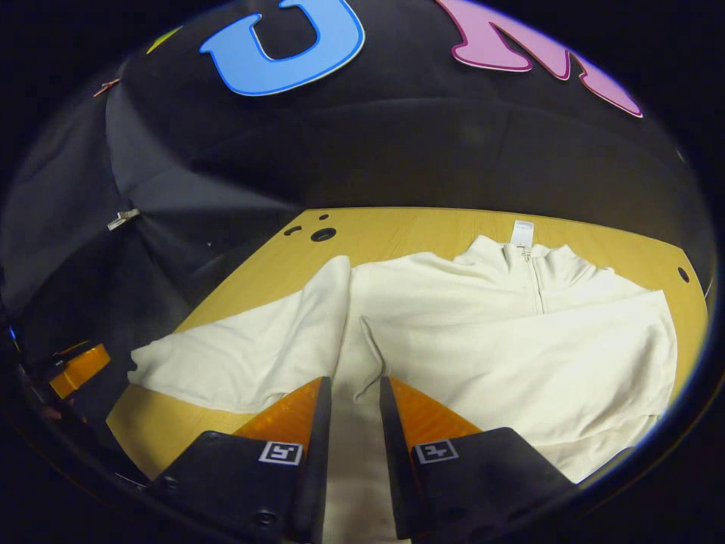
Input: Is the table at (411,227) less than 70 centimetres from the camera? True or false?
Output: true
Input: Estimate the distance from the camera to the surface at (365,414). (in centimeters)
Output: 17.5
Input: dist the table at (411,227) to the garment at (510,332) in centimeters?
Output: 29.2
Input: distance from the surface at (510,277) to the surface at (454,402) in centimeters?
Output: 19.9
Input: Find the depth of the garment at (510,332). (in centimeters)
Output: 21.3
